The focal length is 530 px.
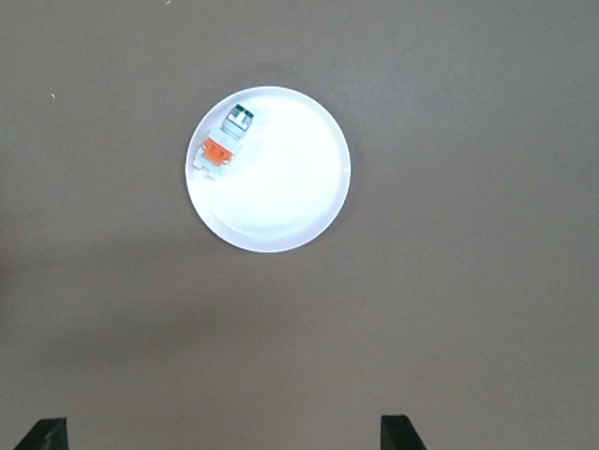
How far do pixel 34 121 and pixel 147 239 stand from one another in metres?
0.185

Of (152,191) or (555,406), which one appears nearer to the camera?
(152,191)

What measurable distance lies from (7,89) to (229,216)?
0.290m

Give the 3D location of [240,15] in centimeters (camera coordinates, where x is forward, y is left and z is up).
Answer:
(58.5, 6.6, 23.1)

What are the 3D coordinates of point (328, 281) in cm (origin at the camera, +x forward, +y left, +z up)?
(62.8, -3.3, -6.7)

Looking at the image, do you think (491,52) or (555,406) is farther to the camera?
(555,406)

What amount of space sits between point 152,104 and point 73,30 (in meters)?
0.119

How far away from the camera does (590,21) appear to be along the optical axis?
2.003 feet

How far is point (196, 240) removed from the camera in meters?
0.613

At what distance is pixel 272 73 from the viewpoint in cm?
59.5

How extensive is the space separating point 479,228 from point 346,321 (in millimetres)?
189

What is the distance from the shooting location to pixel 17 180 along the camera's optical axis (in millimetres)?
591

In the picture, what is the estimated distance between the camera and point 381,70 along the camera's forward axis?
0.603m

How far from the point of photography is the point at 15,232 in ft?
1.961

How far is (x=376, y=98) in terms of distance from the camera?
0.606 m

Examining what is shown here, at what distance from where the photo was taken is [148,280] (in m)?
0.615
